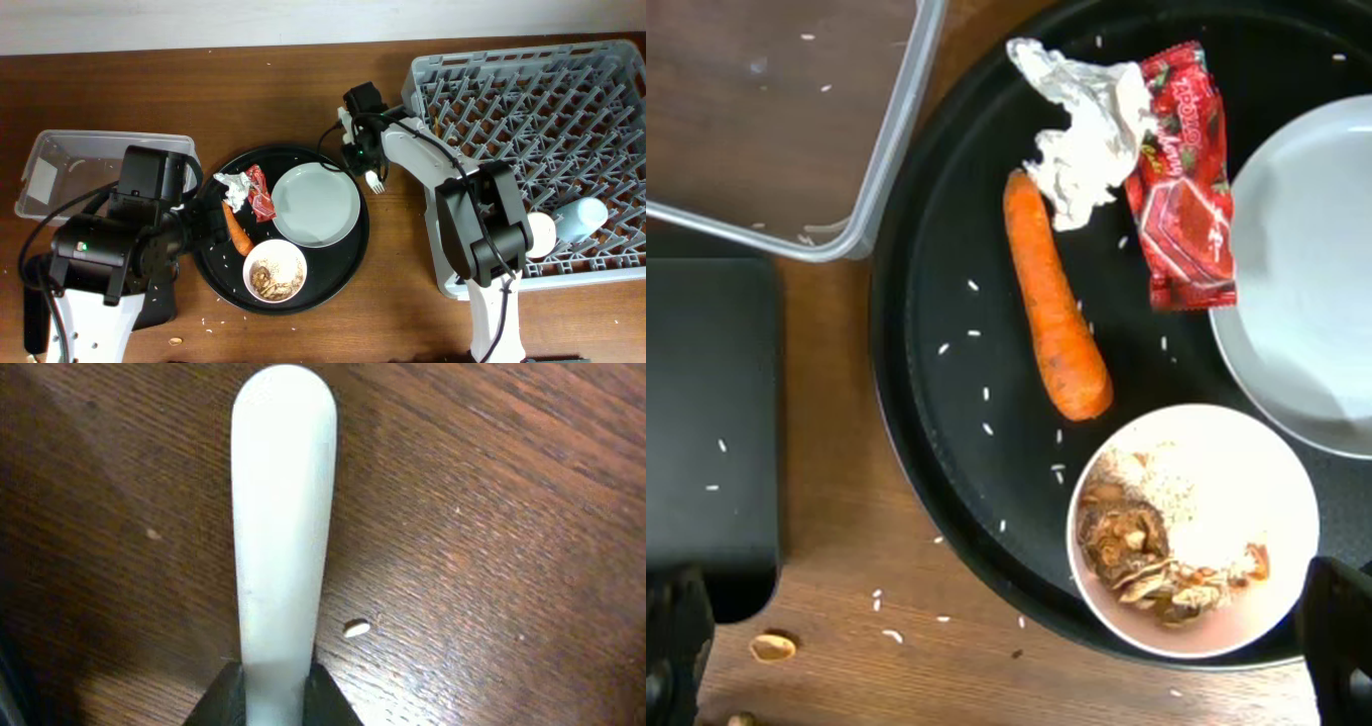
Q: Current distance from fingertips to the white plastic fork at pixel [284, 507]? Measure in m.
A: 0.04 meters.
